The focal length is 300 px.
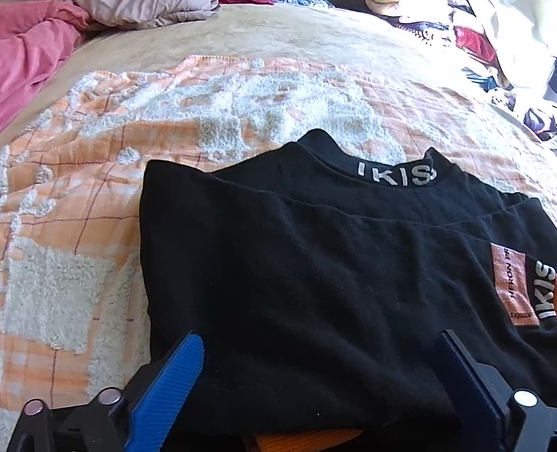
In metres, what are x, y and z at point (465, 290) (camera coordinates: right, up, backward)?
(0.119, -0.039, -0.165)

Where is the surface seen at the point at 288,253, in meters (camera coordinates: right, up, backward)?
(0.005, -0.015, -0.163)

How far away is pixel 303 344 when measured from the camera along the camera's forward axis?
125 mm

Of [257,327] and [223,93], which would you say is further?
[223,93]

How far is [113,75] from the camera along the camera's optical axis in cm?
35.1

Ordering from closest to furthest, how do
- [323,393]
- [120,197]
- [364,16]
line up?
[323,393], [120,197], [364,16]

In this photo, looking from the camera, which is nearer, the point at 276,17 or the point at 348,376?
the point at 348,376

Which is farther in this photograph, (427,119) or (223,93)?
(427,119)

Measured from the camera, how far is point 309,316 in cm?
13.8

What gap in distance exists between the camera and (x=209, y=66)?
0.418 meters

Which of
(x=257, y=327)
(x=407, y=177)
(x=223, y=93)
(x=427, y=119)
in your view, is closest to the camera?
(x=257, y=327)

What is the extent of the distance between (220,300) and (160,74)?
1.246 ft

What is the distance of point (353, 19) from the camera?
111.5cm

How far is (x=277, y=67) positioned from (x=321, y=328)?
427mm

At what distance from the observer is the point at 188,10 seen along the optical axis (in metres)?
0.770

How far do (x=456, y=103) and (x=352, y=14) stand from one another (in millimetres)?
1111

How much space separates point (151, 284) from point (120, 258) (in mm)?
53

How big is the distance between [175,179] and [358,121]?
0.238 m

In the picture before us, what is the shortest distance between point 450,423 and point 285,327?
9.6 cm

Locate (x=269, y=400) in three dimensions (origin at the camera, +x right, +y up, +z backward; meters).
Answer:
(-0.005, -0.066, -0.103)

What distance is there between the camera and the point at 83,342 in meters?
0.138

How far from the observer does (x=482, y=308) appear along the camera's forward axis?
0.156 metres

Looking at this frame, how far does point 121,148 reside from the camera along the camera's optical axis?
248 millimetres
